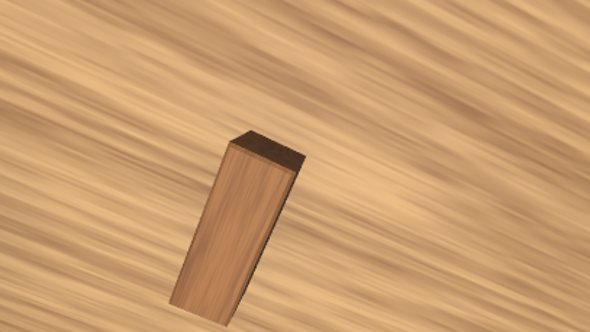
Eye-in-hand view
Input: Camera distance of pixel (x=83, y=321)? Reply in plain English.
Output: The camera sees pixel (x=83, y=321) at a depth of 9.2 in.
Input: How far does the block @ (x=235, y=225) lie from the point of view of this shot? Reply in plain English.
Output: Relative to the camera, the block @ (x=235, y=225) sits at a depth of 6.5 in.
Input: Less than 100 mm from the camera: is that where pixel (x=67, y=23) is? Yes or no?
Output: no
